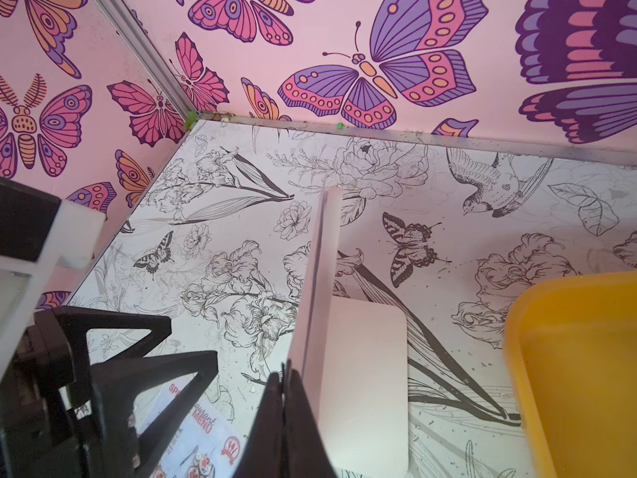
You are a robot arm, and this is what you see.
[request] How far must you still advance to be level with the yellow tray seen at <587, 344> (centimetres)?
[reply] 10.9 cm
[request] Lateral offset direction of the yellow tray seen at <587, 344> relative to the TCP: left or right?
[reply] right
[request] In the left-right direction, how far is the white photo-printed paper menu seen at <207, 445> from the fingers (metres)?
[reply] left: 0.087 m
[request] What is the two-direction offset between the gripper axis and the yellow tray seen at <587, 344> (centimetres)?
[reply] right: 26.5 cm; down: 9.7 cm
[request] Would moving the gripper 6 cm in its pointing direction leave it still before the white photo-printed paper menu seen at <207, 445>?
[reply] yes
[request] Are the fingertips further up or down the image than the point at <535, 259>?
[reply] down
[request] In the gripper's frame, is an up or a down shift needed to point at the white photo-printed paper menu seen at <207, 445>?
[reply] down
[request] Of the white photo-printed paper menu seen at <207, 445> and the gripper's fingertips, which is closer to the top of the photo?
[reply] the gripper's fingertips
